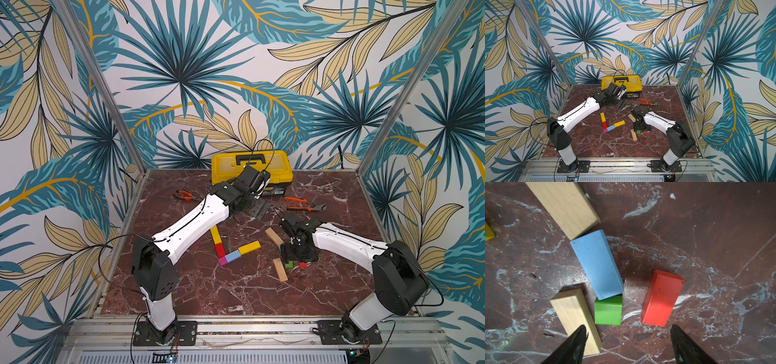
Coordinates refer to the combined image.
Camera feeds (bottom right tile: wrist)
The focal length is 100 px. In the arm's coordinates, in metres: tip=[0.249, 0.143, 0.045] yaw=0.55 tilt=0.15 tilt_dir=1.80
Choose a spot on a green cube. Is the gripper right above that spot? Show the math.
Green cube: pixel (607, 311)
Going straight down, the gripper lands at: (627, 303)
Error right in the image ~ -0.022 m
Error up in the image ~ 0.002 m
Image right, in the arm's axes = (cos(yaw), sin(yaw)) = (cos(0.55), sin(0.55)) = (0.853, 0.523)
Image up, in the arm's axes = (-sin(yaw), cos(yaw)) = (-0.523, 0.853)
Move = error right * image right + error up * image up = -0.022 * (0.853, 0.523) + 0.002 * (-0.523, 0.853) = (-0.020, -0.010) m
Goal = tip + move = (0.249, 0.143) + (-0.020, -0.010) = (0.229, 0.133) m
Distance to move = sqrt((-0.020)**2 + (-0.010)**2) = 0.022 m
Lined up (within 0.02 m)? 0.022 >= 0.02, so no
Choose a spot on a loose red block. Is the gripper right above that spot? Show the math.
Loose red block: pixel (661, 298)
Going straight down, the gripper lands at: (627, 303)
Error right in the image ~ 0.036 m
Error up in the image ~ 0.017 m
Image right, in the arm's axes = (cos(yaw), sin(yaw)) = (cos(0.55), sin(0.55)) = (0.853, 0.523)
Image up, in the arm's axes = (-sin(yaw), cos(yaw)) = (-0.523, 0.853)
Move = error right * image right + error up * image up = 0.036 * (0.853, 0.523) + 0.017 * (-0.523, 0.853) = (0.022, 0.033) m
Goal = tip + move = (0.249, 0.143) + (0.022, 0.033) = (0.271, 0.176) m
Distance to move = sqrt(0.022**2 + 0.033**2) = 0.040 m
Lined up (within 0.02 m)? 0.040 >= 0.02, so no
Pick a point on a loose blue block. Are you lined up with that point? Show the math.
Loose blue block: pixel (597, 265)
Going straight down, the gripper lands at: (627, 303)
Error right in the image ~ -0.030 m
Error up in the image ~ 0.053 m
Image right, in the arm's axes = (cos(yaw), sin(yaw)) = (cos(0.55), sin(0.55)) = (0.853, 0.523)
Image up, in the arm's axes = (-sin(yaw), cos(yaw)) = (-0.523, 0.853)
Move = error right * image right + error up * image up = -0.030 * (0.853, 0.523) + 0.053 * (-0.523, 0.853) = (-0.053, 0.030) m
Goal = tip + move = (0.249, 0.143) + (-0.053, 0.030) = (0.196, 0.173) m
Distance to move = sqrt((-0.053)**2 + 0.030**2) = 0.061 m
Lined up (within 0.02 m)? 0.061 >= 0.02, so no
